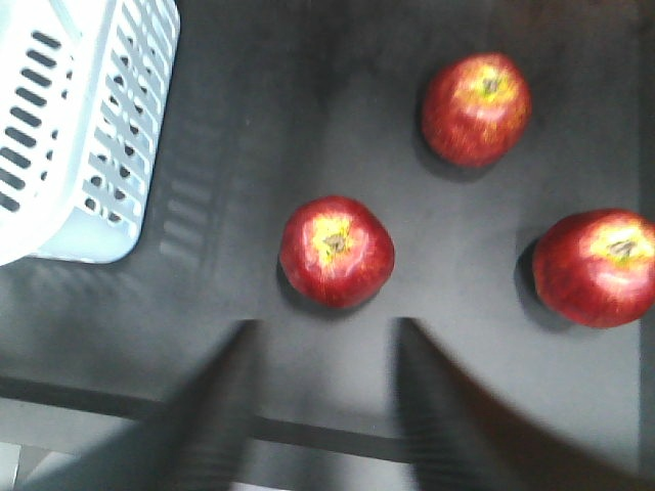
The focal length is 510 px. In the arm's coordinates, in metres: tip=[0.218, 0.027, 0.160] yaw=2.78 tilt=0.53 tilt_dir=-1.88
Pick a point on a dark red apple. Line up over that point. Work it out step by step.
Dark red apple: at (338, 255)
Spot straight below the gripper: (332, 328)
Gap right in the picture ≈ 0.003 m
Gap up in the picture ≈ 0.045 m
Picture right, in the arm's axes = (cos(yaw), sin(yaw)) = (cos(2.78), sin(2.78)) = (-0.935, 0.354)
Picture up, in the arm's axes = (-sin(yaw), cos(yaw)) = (-0.354, -0.935)
Move = gap right × picture right + gap up × picture up = 0.003 × (-0.935, 0.354) + 0.045 × (-0.354, -0.935) = (-0.019, -0.041) m
New position = tip + move = (0.218, 0.027) + (-0.019, -0.041) = (0.199, -0.014) m
Distance to move = √((-0.019)² + (-0.041)²) = 0.045 m
Lined up before the move (within 0.02 m)? 0.045 ≥ 0.02, so no
